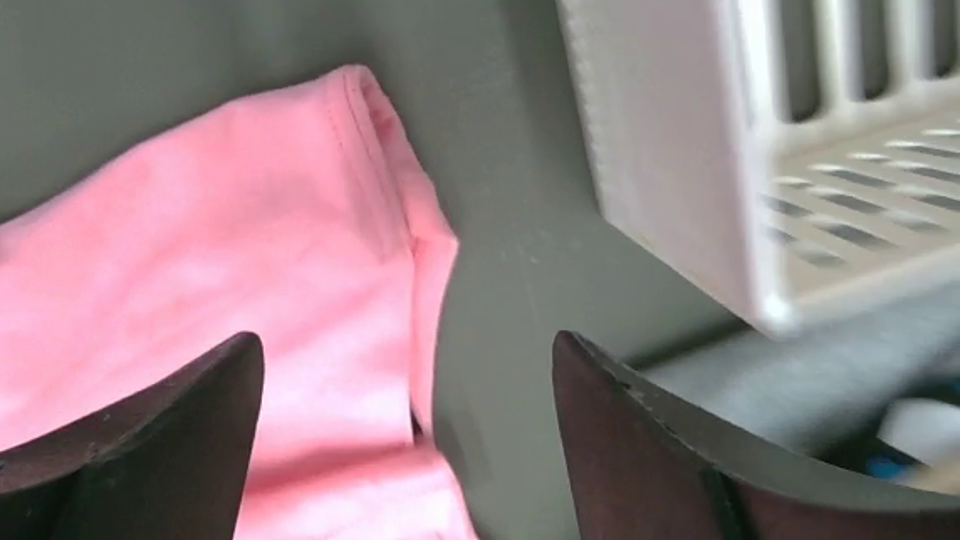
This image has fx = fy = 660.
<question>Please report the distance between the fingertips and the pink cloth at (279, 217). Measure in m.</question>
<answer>0.078 metres</answer>
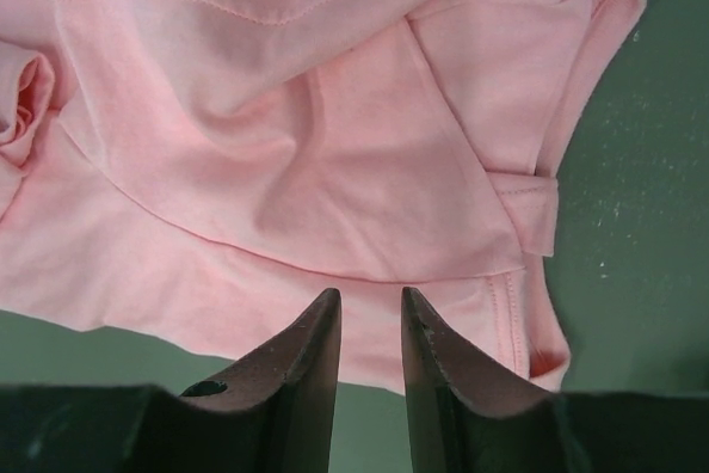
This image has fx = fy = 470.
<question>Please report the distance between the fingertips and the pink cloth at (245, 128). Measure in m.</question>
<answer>0.079 metres</answer>
